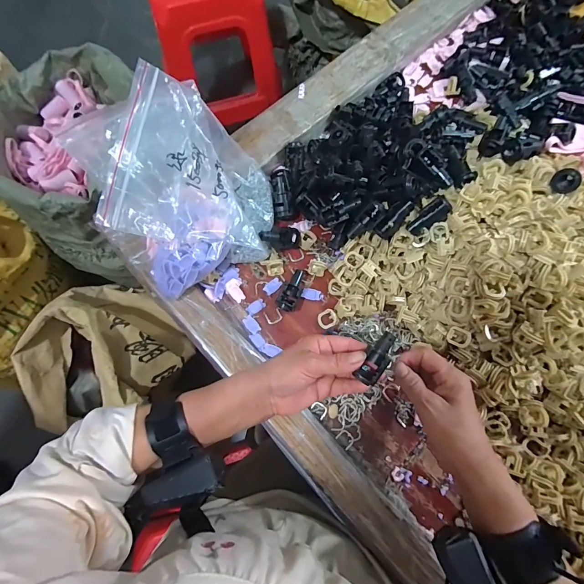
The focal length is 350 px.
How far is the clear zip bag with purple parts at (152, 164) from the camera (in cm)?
39.3
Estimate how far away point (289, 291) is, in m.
0.432
